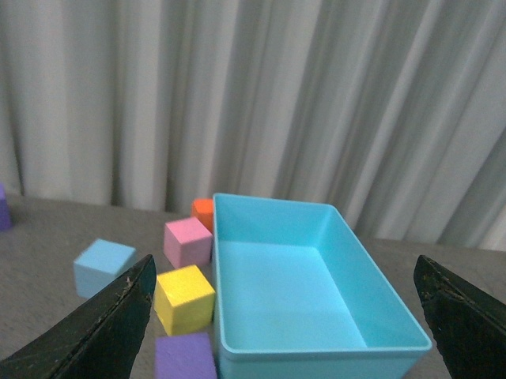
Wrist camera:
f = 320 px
Is the teal bin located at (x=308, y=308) less than 20 cm from where the fingers end?
Options: No | Yes
Answer:
No
How far should the hand move laterally to line up with the purple cube located at (x=183, y=357)?
Options: left 7.9 cm | right 7.9 cm
Answer:
left 7.9 cm
Forward gap along the gripper's pointing direction between gripper tips and the purple cube located at (x=183, y=357)?
Options: 11.5 cm | 7.8 cm | 16.9 cm
Answer:
11.5 cm
